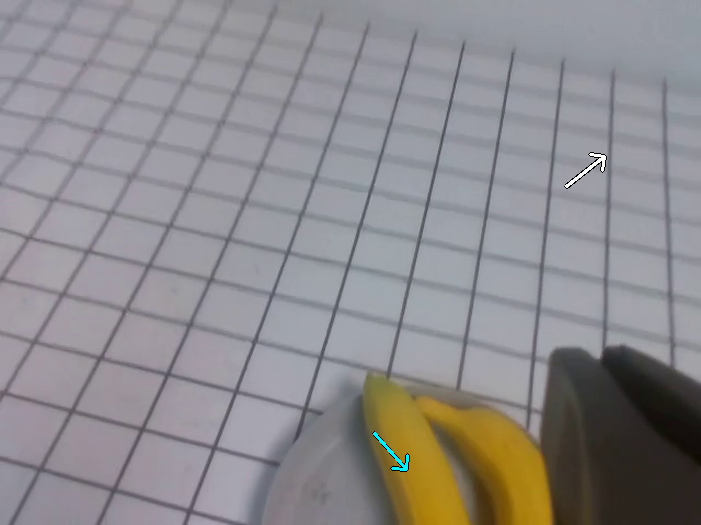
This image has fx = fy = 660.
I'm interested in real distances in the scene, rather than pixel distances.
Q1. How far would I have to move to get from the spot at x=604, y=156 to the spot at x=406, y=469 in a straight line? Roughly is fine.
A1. Approximately 346 millimetres.

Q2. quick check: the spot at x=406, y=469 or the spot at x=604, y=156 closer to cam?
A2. The spot at x=406, y=469.

